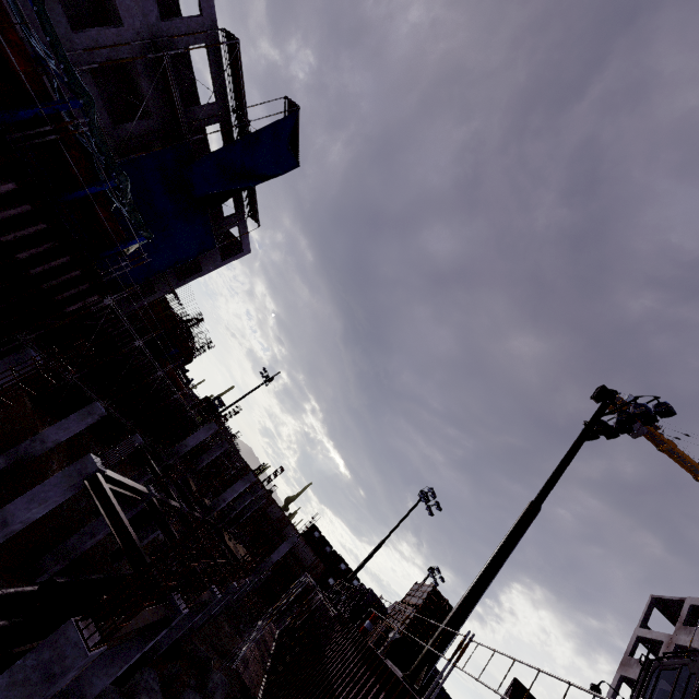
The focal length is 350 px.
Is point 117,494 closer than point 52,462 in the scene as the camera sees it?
No

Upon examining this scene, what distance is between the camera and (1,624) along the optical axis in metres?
8.12

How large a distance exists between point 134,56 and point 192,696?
28.7 m

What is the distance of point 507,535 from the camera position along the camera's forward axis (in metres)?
9.73

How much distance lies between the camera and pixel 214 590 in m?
13.7

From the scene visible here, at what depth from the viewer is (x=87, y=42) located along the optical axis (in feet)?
51.5

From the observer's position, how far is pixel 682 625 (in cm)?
3081

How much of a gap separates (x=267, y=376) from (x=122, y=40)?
115 ft

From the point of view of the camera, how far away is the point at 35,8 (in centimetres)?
617

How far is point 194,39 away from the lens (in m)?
18.3

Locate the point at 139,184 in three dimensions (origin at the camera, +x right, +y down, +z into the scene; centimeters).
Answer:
(-1182, -930, 1964)

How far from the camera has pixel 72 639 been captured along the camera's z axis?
518cm

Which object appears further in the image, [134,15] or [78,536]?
[134,15]

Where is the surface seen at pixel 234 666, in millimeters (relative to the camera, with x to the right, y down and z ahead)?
(-4489, 12362, 13617)

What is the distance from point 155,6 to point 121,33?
2.06m

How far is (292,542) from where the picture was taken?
27.9 metres

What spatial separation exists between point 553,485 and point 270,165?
2496 centimetres

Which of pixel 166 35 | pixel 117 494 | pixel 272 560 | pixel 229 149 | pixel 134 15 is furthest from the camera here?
pixel 272 560

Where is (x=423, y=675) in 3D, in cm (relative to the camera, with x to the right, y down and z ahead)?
(164, 723, 775)

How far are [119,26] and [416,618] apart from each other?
27201 mm

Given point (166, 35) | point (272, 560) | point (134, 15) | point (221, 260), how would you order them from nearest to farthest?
point (134, 15)
point (166, 35)
point (272, 560)
point (221, 260)

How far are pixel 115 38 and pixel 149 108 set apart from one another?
10.5 ft

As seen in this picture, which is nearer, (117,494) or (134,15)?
(134,15)
